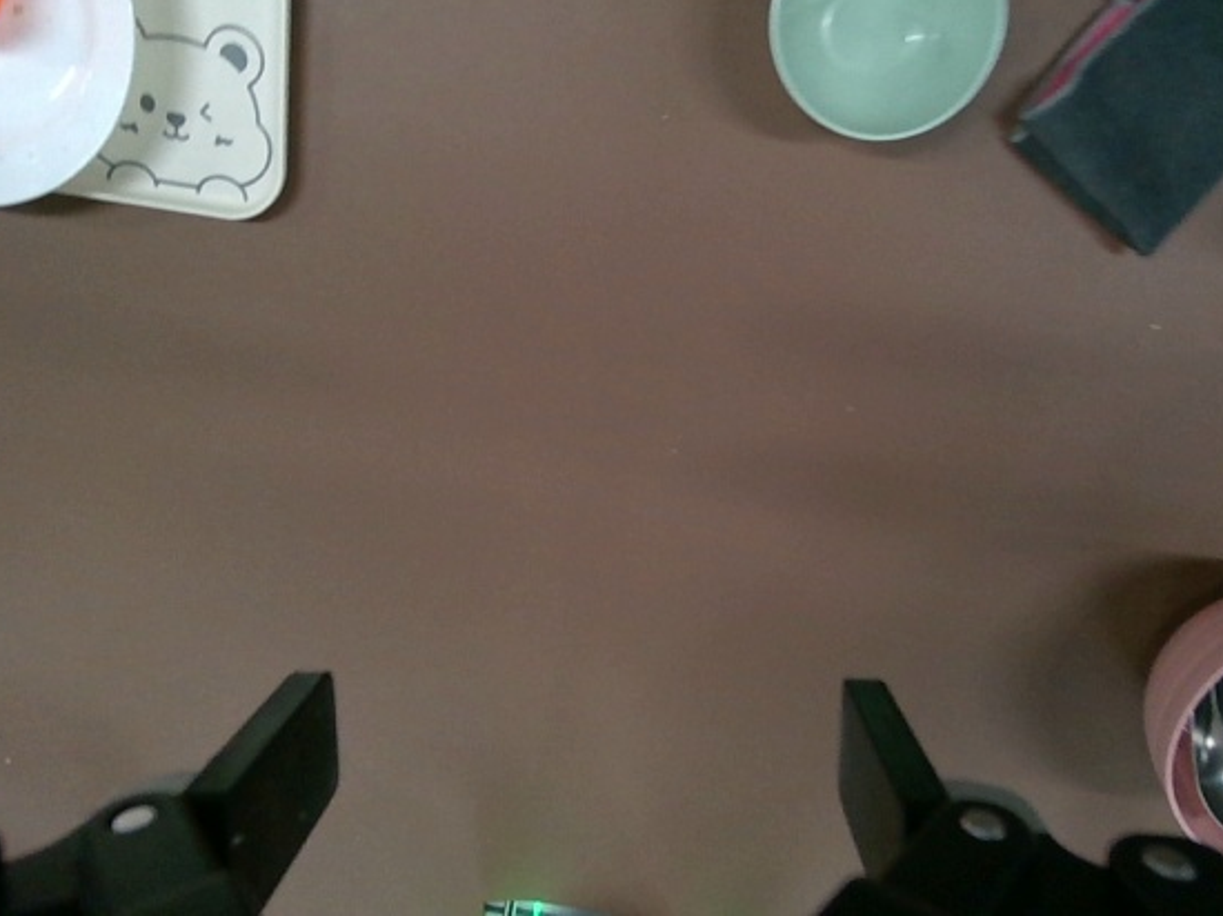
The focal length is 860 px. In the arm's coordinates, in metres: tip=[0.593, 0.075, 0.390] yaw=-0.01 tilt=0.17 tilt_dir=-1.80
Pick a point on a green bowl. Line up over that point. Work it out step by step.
Green bowl: at (888, 14)
Where the gripper would land: (651, 306)
Offset right in the image ≈ 0.133 m
Offset up in the image ≈ 0.166 m
Image right, in the arm's axes = (cos(yaw), sin(yaw)) = (cos(-0.01), sin(-0.01)) = (1.000, -0.010)
Image up, in the arm's axes = (-sin(yaw), cos(yaw)) = (0.010, 1.000)
Move = offset right × image right + offset up × image up = 0.133 × (1.000, -0.010) + 0.166 × (0.010, 1.000) = (0.135, 0.165) m
Target = tip + move = (0.593, 0.075) + (0.135, 0.165) = (0.728, 0.240) m
Distance to move = √(0.135² + 0.165²) = 0.213 m
Lined up already (within 0.02 m)? 0.213 ≥ 0.02, so no
